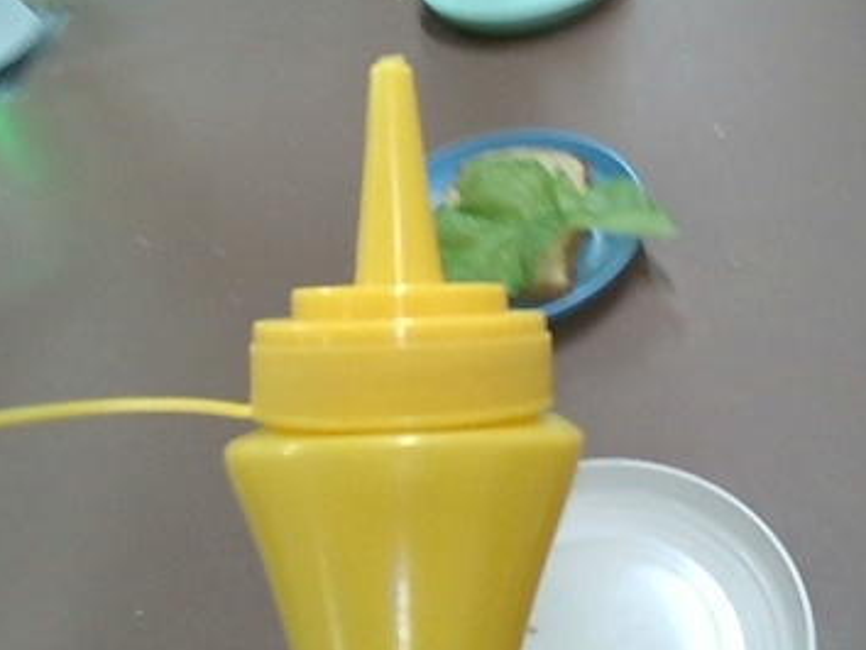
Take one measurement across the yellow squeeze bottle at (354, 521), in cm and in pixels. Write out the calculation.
Real size ≈ 3.8 cm
Opposite edges: (238, 495), (541, 564)
Size in the image = √((541 − 238)² + (564 − 495)²) = 311 px
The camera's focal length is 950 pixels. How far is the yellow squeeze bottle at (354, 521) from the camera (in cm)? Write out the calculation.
Distance from the camera = focal length × real size / size in the image = 950 × 3.8 / 311 = 11.6 cm
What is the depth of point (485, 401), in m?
0.11
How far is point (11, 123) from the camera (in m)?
0.91
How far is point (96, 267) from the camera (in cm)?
73.9
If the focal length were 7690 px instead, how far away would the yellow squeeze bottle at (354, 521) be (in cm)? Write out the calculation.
Distance from the camera = focal length × real size / size in the image = 7690 × 3.8 / 311 = 94.0 cm
